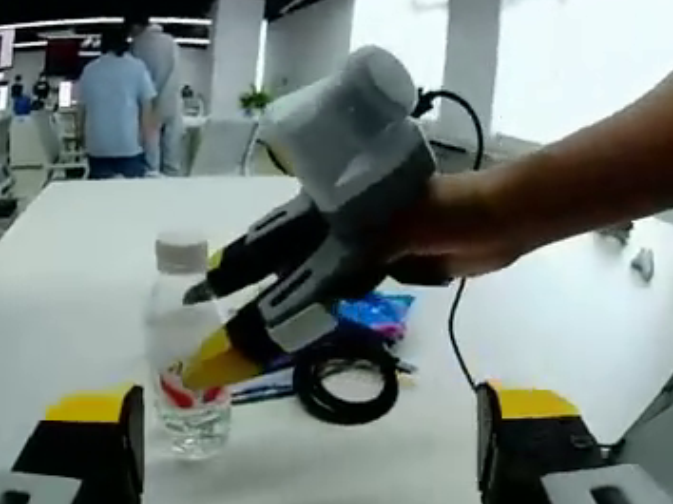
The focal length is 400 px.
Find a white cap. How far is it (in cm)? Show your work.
Location: (179, 250)
Edge pixels: (156, 252), (208, 252)
Size in pixels = 208 − 156 = 52 px
Actual size ≈ 3.1 cm
Depth = focal length × actual size / size in pixels = 400 × 3.1 / 52 = 23.8 cm
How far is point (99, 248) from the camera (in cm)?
64.0
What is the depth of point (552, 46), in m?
2.281
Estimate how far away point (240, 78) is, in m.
5.731
